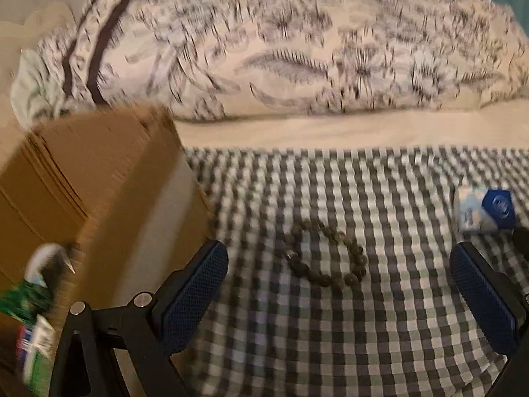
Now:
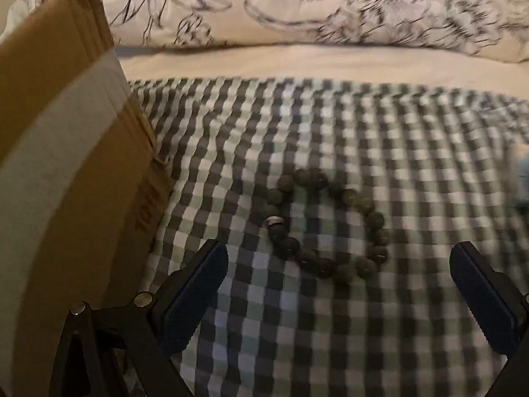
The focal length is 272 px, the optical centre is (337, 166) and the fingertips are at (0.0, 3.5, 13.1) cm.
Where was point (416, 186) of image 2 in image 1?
[384, 225]
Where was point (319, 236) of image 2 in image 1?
[320, 262]
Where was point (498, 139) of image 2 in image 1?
[447, 185]
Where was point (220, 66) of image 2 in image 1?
[233, 137]
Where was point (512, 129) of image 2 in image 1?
[460, 175]
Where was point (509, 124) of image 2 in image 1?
[458, 172]
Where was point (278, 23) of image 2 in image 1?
[278, 102]
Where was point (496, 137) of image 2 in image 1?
[446, 184]
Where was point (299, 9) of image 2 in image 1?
[293, 90]
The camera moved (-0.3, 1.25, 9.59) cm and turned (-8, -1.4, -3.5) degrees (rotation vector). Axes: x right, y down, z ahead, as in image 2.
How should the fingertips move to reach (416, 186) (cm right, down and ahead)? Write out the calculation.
Match in image 1: (384, 225)
Lens distortion: small
With the camera's turn undone = (384, 225) rotated by (8, 1.4, 3.5) degrees = (387, 189)
Disparity in x = 387 - 416 = -29 px
Pixels from centre = 387 - 337 = 50 px
Depth = (focal length × move right - pixels from centre × move ahead) / disparity = (272 × (-0.3) - 50 × 9.59) / (-29) = (-81.6 - 479.5) / (-29) = -561.1 / (-29) = 19.3 cm
Right of the camera ≈ 5.8 cm
Down from the camera ≈ 1.5 cm
Offset = (right, down, depth) - fingertips = (5.8, 1.5, 19.3) - (0.0, 3.5, 13.1) = (5.8, -2.0, 6.2) cm
Between the fingers? no
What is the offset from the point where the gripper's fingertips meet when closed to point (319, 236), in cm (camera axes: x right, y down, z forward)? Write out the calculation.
Match in image 1: (320, 262)
Lens distortion: too large to triangulate
Depth by eye ≈ 16.1 cm
Right of the camera ≈ -1.1 cm
Down from the camera ≈ 4.3 cm
Offset = (right, down, depth) - fingertips = (-1.1, 4.3, 16.1) - (0.0, 3.5, 13.1) = (-1.1, 0.8, 3.0) cm
Between the fingers? no
